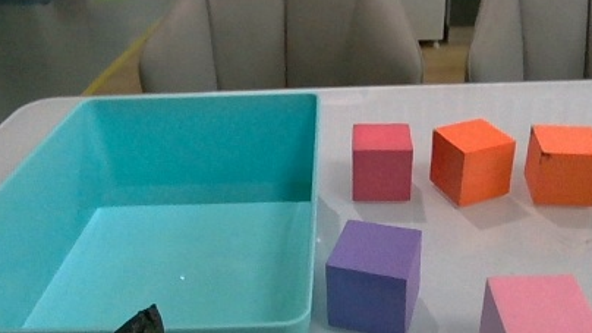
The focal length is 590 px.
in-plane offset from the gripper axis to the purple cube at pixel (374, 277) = right: 0.8 in; down: 7.5 in
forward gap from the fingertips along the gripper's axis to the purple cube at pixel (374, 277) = 9.3 in
